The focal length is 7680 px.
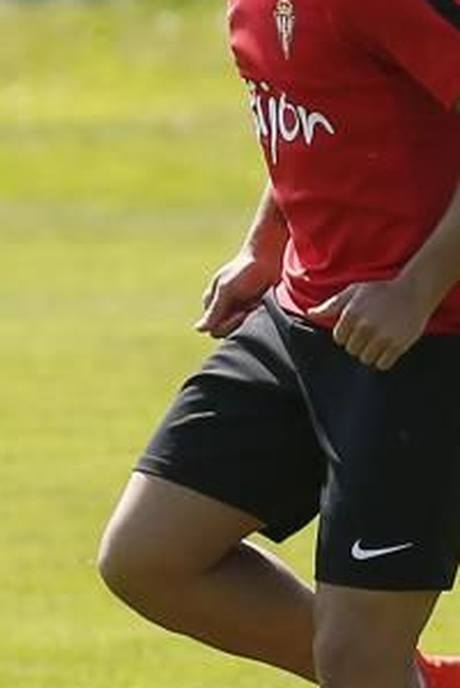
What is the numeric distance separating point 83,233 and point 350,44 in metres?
29.6

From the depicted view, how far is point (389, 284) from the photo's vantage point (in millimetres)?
11398

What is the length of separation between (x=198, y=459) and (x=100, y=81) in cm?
4014

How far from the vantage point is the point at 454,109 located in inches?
448

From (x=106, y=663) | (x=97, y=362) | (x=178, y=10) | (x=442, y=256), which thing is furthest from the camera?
(x=178, y=10)

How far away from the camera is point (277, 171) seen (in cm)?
1197

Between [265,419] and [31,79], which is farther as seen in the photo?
[31,79]

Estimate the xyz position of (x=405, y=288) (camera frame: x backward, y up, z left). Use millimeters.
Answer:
(-11359, 82, -260)

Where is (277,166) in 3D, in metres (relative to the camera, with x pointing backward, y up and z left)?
(-11.95, 0.28, -0.07)

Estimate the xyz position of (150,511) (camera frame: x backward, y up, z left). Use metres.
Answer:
(-12.38, -0.27, 0.13)

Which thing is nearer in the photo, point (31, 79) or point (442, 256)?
point (442, 256)

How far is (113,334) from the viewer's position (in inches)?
1277

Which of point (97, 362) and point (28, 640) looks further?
point (97, 362)

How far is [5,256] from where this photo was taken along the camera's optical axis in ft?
127

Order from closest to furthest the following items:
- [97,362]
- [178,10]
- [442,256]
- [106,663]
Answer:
1. [442,256]
2. [106,663]
3. [97,362]
4. [178,10]

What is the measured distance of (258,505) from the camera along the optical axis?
12.4m

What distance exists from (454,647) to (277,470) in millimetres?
6783

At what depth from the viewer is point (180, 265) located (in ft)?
124

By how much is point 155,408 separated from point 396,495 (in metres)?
16.3

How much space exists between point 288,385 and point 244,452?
0.13m

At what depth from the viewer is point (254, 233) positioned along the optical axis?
1301 cm

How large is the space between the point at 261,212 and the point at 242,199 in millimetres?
31138

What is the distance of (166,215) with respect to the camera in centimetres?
4325
